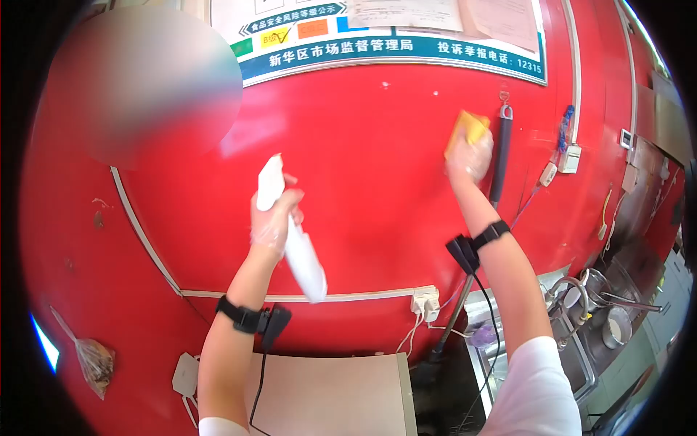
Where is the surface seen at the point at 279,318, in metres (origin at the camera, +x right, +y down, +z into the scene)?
(-0.113, 0.146, 0.277)

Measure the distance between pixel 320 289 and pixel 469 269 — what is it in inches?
10.37

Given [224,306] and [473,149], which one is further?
[473,149]

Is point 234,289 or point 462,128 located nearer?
point 234,289

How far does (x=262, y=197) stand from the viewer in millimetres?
253

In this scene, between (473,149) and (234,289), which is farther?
(473,149)

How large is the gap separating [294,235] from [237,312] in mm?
136

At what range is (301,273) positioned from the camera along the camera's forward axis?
13.19 inches

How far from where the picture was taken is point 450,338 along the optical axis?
0.750 m

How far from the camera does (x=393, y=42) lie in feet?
0.989

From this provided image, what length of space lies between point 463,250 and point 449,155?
0.167 metres

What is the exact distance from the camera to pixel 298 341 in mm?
881

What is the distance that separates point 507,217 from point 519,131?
0.779 ft

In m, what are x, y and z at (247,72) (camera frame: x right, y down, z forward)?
(-0.208, -0.268, 0.316)

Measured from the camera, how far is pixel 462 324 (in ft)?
2.371

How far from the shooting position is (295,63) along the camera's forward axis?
0.322 meters

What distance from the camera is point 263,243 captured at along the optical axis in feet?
0.844

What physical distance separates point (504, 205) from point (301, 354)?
1.015 meters

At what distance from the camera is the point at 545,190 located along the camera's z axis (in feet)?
1.545

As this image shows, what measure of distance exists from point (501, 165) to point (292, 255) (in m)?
0.459

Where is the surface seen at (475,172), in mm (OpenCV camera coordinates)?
(197, -73, 336)
